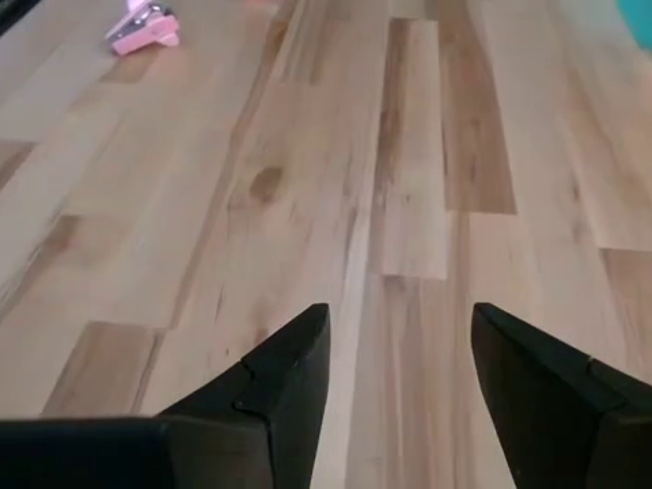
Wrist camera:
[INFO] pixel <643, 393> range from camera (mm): 60
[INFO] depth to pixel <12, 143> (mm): 303
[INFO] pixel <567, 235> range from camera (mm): 247
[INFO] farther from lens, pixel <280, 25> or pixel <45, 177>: pixel <280, 25>
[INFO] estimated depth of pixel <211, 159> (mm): 291
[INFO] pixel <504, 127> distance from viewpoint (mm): 305
